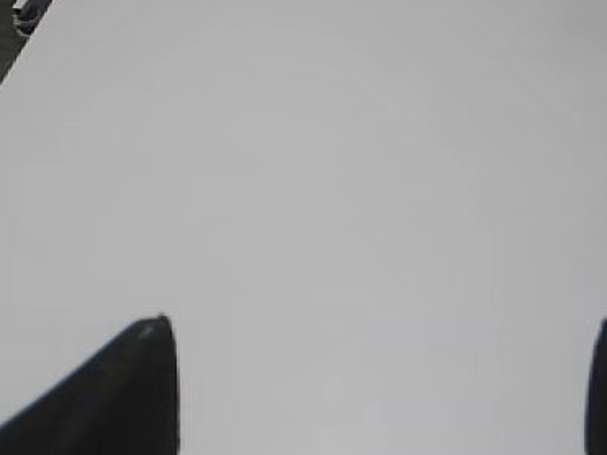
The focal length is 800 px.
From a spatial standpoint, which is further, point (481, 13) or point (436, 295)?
point (481, 13)

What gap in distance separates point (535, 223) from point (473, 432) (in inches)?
4.81

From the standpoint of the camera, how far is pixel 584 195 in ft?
1.41

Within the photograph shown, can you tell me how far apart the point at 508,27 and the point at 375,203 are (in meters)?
0.17

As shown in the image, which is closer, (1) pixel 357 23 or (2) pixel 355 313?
(2) pixel 355 313

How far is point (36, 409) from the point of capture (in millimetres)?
94

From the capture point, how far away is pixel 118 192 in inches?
18.13

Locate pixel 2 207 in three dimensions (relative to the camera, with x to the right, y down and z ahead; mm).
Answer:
(-165, -12, 461)

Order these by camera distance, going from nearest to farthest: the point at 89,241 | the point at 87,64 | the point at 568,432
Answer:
the point at 568,432 < the point at 89,241 < the point at 87,64

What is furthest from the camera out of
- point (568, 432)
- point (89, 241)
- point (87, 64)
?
point (87, 64)

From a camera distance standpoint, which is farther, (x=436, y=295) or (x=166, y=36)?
(x=166, y=36)

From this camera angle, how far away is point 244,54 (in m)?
0.53

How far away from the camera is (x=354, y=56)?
0.52 m

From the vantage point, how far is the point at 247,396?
37.7 cm

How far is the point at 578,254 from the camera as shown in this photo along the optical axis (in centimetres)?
40.8

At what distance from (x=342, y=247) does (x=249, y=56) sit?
16.8 cm

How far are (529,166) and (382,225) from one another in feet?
0.30

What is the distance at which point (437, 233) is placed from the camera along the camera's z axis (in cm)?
42.4

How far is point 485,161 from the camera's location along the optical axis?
1.482 feet

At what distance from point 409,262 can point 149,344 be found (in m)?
0.31

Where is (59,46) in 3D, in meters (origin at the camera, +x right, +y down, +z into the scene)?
(-0.162, -0.121, 0.544)

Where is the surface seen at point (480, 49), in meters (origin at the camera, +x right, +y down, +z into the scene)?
(0.115, -0.115, 0.510)

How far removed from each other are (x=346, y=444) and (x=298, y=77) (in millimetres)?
242
